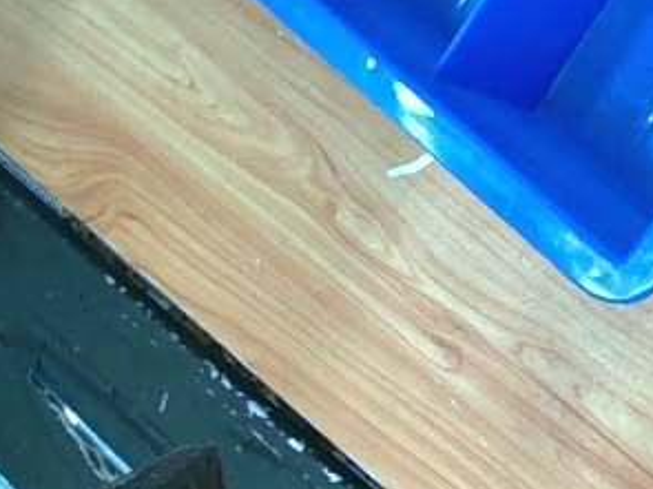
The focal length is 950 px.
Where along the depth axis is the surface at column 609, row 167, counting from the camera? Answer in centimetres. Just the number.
28.7

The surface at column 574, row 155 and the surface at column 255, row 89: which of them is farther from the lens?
surface at column 255, row 89

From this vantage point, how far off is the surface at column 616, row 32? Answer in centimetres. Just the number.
28.8

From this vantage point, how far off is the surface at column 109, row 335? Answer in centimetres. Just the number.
43.7

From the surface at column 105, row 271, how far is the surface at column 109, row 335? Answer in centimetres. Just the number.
2.8

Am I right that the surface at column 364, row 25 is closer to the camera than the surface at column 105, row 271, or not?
Yes

